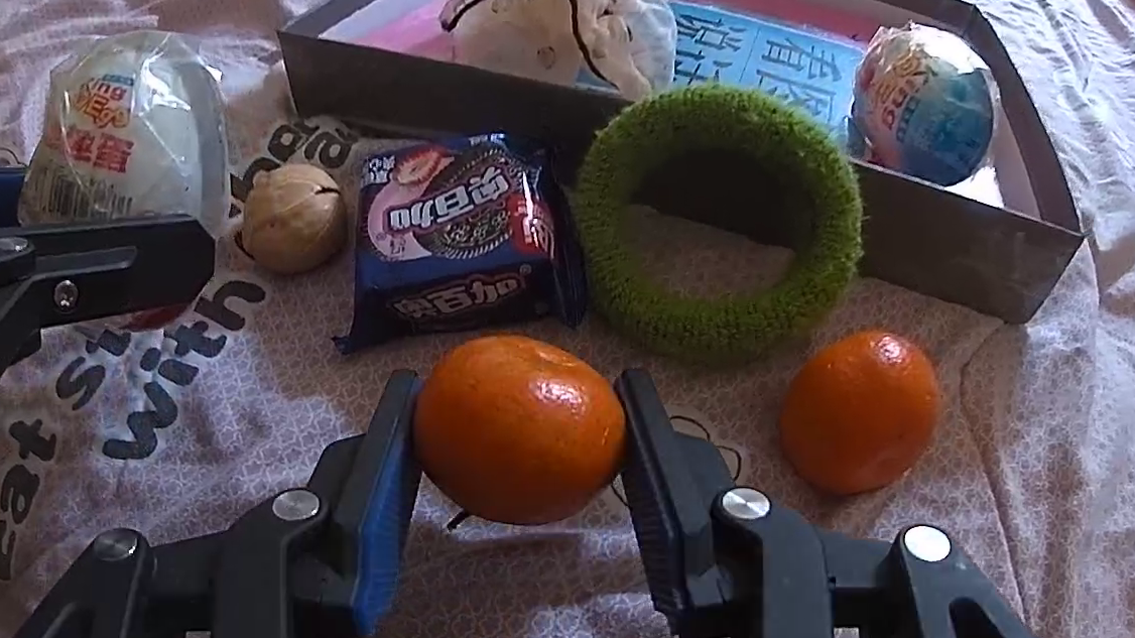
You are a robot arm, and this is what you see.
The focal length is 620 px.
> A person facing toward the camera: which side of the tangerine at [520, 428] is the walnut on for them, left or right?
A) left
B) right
B) right
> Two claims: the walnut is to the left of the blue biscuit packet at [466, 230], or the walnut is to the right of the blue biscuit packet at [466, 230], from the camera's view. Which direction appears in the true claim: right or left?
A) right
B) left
B) left
